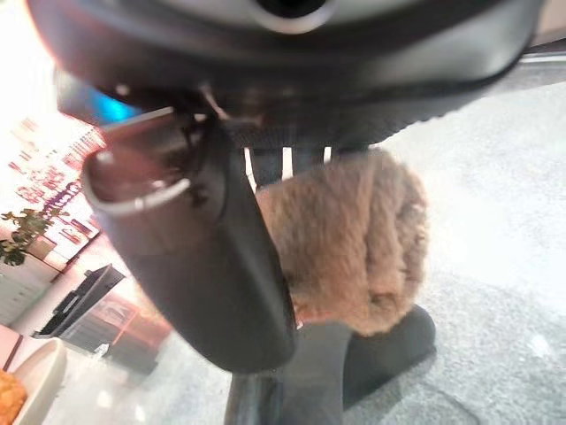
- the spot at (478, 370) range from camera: 13.8 inches
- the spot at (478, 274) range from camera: 16.9 inches
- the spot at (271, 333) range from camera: 3.3 inches
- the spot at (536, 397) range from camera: 11.7 inches
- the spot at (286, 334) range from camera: 3.4 inches
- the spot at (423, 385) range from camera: 14.9 inches
